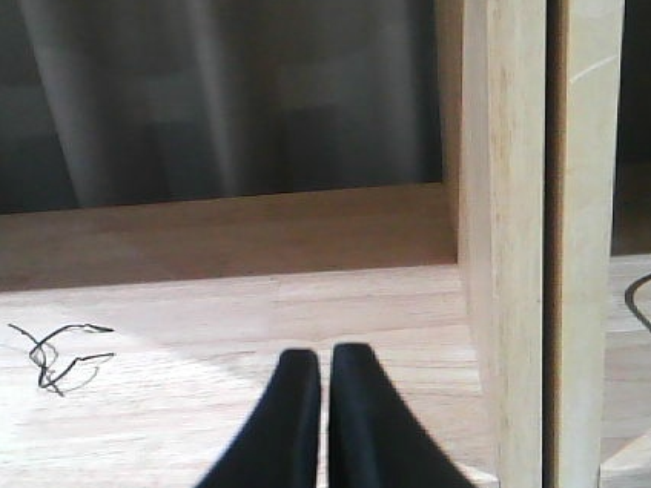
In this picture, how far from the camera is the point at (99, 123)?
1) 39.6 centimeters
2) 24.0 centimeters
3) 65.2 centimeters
3)
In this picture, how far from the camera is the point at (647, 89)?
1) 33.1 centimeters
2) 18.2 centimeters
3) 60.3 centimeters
3)
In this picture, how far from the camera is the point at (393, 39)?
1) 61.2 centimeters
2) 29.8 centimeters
1)
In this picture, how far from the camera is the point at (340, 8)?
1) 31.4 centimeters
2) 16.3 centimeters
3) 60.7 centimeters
3)
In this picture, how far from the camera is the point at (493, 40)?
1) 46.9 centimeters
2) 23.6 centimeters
2)
